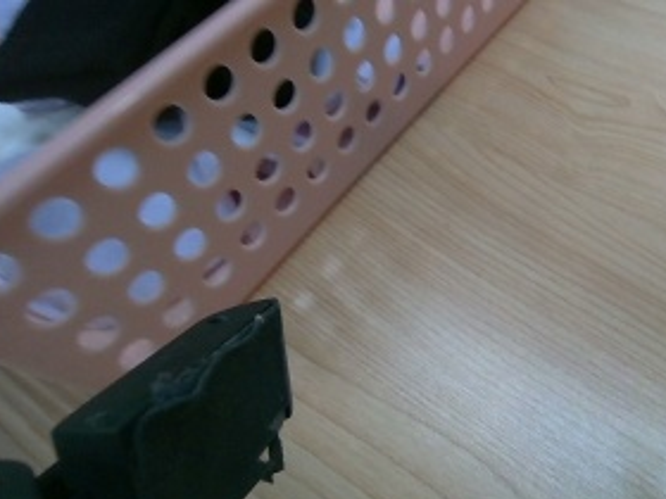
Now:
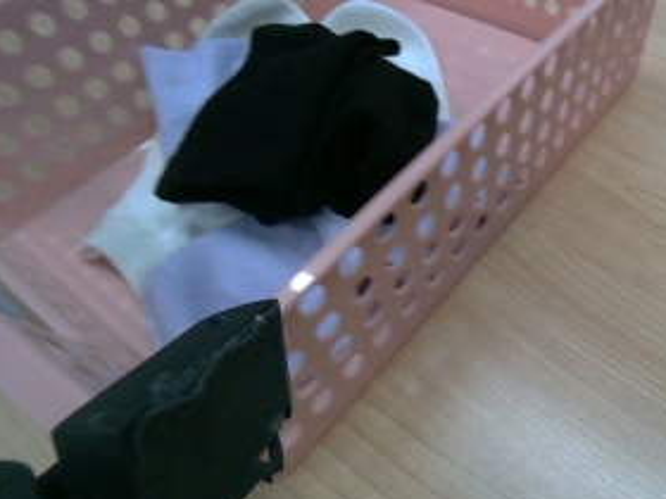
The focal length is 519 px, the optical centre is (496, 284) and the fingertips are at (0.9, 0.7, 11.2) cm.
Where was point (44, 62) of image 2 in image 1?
out of view
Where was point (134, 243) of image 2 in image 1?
out of view
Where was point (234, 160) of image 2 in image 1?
[68, 43]
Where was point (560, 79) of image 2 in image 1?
out of view
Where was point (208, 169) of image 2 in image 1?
[37, 56]
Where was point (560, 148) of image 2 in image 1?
[470, 33]
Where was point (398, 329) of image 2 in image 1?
[280, 235]
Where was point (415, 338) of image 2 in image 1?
[303, 247]
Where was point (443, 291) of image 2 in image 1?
[336, 194]
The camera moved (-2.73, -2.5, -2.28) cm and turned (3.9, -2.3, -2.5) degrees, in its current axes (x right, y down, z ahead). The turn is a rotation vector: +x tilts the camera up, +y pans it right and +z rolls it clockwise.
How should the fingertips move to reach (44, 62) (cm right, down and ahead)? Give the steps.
In image 1: out of view, so can't triangulate
Depth ≈ 22.3 cm
Right of the camera ≈ -19.6 cm
Down from the camera ≈ -9.6 cm
Offset = (right, down, depth) − fingertips = (-19.6, -9.6, 22.3) − (0.9, 0.7, 11.2) = (-20.5, -10.3, 11.1) cm
Would closing now pinch that exact spot? no
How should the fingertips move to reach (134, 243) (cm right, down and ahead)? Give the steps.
In image 1: out of view, so can't triangulate
Depth ≈ 23.0 cm
Right of the camera ≈ -16.2 cm
Down from the camera ≈ -1.8 cm
Offset = (right, down, depth) − fingertips = (-16.2, -1.8, 23.0) − (0.9, 0.7, 11.2) = (-17.1, -2.5, 11.8) cm
Would closing now pinch that exact spot? no
